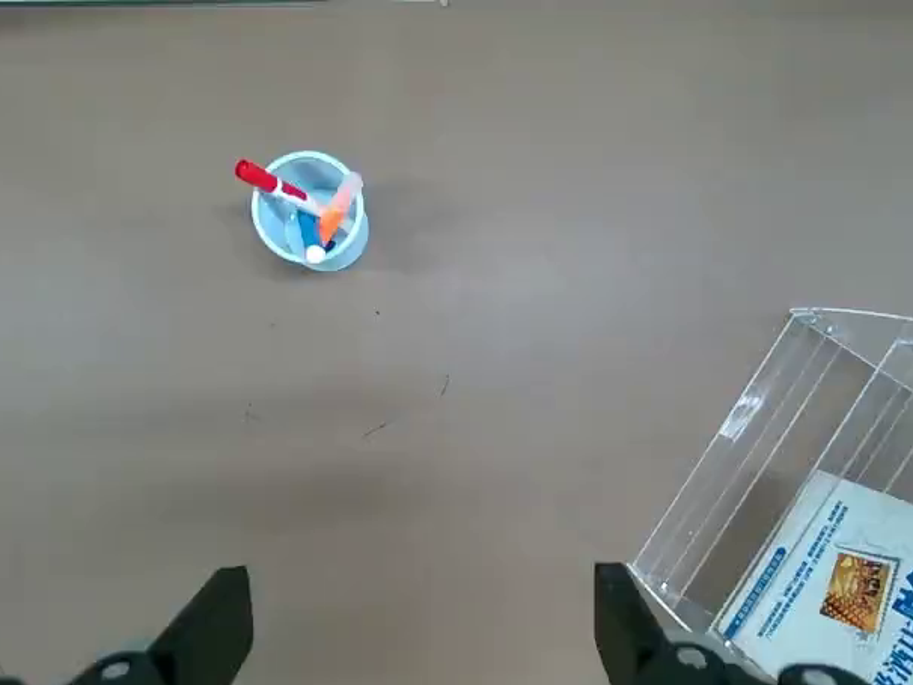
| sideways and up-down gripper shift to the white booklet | 29.9 cm right / 15.4 cm down |
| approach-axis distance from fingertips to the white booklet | 27.1 cm |
